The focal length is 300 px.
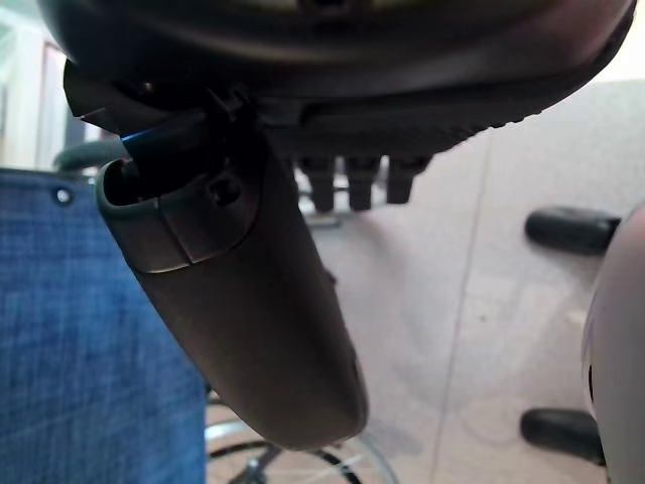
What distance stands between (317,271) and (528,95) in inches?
2.31

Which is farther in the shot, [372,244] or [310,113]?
[372,244]

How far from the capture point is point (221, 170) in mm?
61

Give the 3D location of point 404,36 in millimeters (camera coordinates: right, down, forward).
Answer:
(13, -35, 49)

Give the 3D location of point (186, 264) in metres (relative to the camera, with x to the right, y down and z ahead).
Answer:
(-0.028, 0.003, 0.063)

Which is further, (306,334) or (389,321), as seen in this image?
(389,321)

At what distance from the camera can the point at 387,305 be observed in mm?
710

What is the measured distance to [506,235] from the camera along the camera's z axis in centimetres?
57.8

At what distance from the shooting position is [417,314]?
0.685 m

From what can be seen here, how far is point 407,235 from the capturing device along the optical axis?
24.60 inches

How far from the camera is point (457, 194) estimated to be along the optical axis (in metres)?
0.576

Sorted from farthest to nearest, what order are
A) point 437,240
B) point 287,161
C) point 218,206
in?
point 437,240
point 287,161
point 218,206

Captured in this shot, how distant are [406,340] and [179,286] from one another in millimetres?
740

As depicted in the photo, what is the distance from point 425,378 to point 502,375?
172mm

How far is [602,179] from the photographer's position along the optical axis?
0.517 metres

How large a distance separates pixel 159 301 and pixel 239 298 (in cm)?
1.8

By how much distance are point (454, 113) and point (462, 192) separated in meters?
0.566

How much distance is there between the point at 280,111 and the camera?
6.6 centimetres

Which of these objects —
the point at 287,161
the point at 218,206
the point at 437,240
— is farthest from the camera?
the point at 437,240

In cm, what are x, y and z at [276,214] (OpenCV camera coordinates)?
(-1.0, -0.8, 6.9)

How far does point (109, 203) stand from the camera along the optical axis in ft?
0.198

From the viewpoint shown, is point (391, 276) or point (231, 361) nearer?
point (231, 361)

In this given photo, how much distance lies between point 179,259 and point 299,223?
2.8 centimetres
